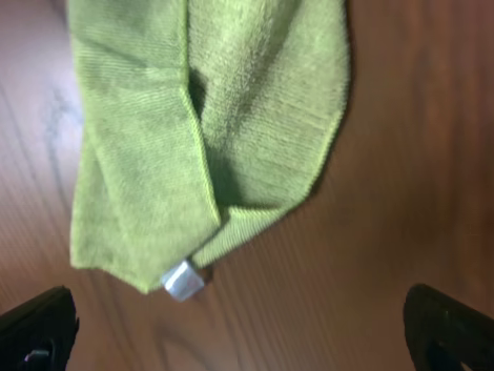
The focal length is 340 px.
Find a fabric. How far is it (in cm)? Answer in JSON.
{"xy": [214, 77], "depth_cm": 21.3}
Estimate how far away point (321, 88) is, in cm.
20.7
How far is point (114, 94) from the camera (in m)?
0.225
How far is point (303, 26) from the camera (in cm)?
19.7
